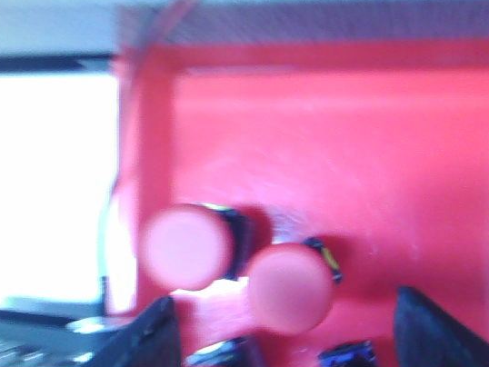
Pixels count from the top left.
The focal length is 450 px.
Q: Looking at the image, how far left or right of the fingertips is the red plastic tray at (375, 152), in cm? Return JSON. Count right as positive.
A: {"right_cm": 5.0}
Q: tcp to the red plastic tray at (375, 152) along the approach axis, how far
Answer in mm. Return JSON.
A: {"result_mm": 152}
